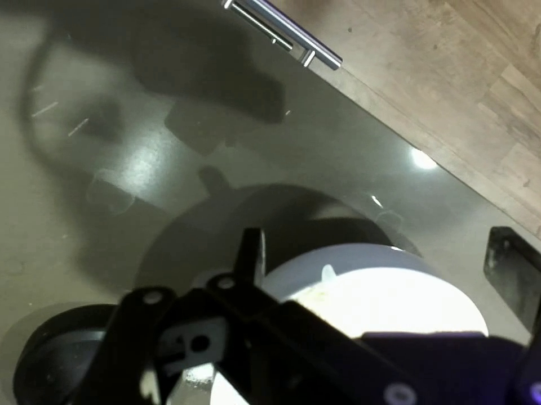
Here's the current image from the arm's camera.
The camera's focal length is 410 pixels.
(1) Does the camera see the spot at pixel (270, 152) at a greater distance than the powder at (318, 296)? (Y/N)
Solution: Y
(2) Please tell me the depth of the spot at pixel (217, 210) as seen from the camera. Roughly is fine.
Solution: Somewhere near 250 mm.
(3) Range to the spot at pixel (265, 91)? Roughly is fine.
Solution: Depth: 225 mm.
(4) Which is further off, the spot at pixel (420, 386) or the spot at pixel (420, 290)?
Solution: The spot at pixel (420, 290).
